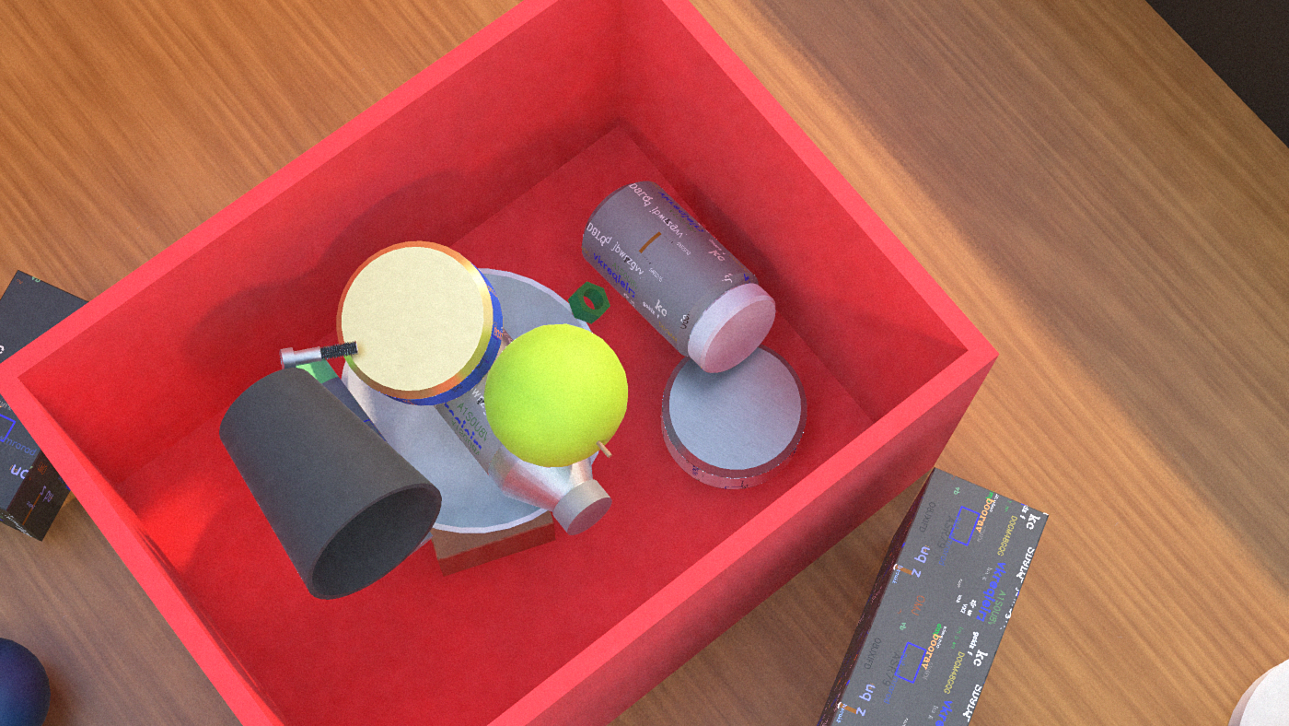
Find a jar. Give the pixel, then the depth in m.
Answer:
(678, 276), 1.184 m

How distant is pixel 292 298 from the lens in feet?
3.868

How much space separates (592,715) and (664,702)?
0.094 metres

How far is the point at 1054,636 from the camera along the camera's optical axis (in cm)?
121.8

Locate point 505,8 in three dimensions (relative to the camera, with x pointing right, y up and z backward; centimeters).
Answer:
(-8.9, 22.6, -133.5)

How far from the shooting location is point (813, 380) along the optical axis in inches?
49.60

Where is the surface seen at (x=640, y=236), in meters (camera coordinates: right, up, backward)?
(-0.002, 0.073, -1.200)

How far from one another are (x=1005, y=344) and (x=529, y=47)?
1.173ft

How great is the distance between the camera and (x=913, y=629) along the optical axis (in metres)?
1.055

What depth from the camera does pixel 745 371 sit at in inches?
48.19

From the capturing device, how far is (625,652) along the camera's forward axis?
1007mm

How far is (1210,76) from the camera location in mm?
1330

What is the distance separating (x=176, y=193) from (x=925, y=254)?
46.5 cm

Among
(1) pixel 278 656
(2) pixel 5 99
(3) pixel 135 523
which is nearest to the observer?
(3) pixel 135 523

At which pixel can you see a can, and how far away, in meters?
(420, 323), 1.101 meters

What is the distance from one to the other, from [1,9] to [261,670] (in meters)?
0.461

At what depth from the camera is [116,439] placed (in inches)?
46.20

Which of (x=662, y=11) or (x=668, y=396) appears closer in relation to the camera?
(x=662, y=11)

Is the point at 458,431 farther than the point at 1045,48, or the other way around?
the point at 1045,48
